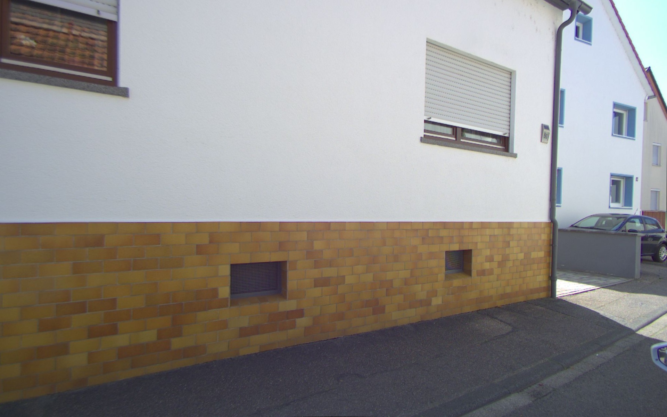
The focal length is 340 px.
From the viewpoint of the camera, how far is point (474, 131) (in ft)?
18.4

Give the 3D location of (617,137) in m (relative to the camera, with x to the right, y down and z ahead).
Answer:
(11.94, -3.01, 14.49)

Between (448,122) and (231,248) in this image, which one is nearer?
(231,248)

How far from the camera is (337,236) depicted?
385 centimetres

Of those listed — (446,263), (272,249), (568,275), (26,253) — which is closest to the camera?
(26,253)

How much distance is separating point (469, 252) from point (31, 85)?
16.7 feet

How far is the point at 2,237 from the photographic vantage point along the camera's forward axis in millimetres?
2416

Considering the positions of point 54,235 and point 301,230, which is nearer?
point 54,235

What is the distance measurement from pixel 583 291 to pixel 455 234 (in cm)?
379

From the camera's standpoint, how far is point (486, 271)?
518 centimetres

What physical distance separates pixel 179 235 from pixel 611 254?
32.7ft

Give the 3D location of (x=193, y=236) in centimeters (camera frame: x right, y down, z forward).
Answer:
(-127, 22, 305)

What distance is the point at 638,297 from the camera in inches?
248

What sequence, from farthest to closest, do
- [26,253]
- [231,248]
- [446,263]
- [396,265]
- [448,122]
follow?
[446,263] → [448,122] → [396,265] → [231,248] → [26,253]

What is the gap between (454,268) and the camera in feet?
16.6

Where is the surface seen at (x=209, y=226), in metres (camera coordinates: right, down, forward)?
(-1.16, 0.14, 3.13)

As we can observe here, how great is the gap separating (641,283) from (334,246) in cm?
758

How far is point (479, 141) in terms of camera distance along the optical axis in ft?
17.1

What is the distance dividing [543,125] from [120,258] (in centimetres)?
623

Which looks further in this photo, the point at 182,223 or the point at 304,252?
the point at 304,252

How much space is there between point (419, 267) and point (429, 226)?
55 centimetres

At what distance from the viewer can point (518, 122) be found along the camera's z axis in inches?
219

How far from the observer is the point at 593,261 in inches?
349
